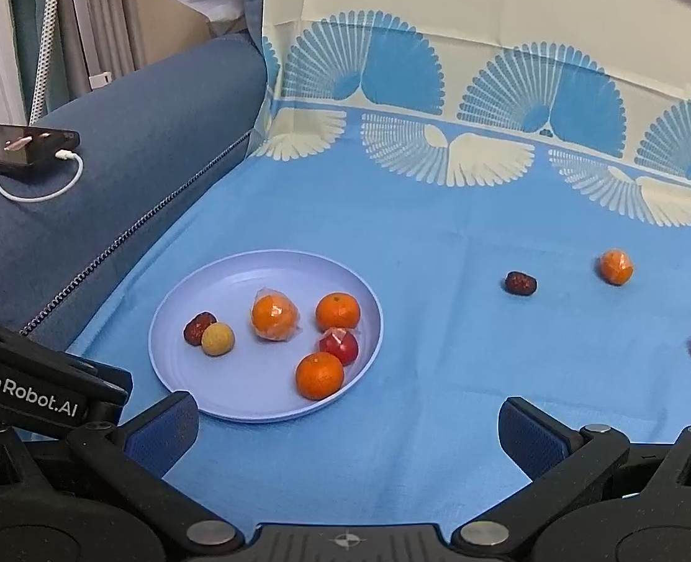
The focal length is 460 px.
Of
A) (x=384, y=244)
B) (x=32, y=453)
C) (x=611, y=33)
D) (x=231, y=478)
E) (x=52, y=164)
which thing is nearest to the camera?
(x=32, y=453)

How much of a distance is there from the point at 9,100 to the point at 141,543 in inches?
49.59

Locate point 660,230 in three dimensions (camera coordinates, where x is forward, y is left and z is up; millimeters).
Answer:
(521, -425, 71)

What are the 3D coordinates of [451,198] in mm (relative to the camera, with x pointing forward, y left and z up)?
(585, -137, 107)

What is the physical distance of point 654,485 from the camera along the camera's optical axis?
2.39 inches

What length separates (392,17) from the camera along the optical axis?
64.7 cm

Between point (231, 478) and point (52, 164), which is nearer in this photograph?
point (231, 478)

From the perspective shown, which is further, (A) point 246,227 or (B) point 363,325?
(A) point 246,227

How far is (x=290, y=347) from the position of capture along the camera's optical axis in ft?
1.275

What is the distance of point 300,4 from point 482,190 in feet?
1.415

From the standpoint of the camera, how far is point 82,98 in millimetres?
507

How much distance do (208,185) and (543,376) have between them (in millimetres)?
482

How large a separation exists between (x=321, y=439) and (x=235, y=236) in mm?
286

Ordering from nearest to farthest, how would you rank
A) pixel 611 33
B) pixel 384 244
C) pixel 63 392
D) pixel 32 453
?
pixel 32 453, pixel 63 392, pixel 384 244, pixel 611 33

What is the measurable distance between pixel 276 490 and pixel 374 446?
0.250 ft

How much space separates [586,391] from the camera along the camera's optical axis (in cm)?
34.3

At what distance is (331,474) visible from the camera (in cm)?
30.1

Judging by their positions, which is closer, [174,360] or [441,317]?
[174,360]

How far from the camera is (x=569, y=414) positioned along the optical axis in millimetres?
327

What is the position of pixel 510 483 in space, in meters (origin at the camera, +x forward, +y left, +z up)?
(0.287, -0.114, -0.140)

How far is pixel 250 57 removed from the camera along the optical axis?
0.701 m

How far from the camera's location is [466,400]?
1.136 feet

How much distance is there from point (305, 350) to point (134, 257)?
0.233 meters
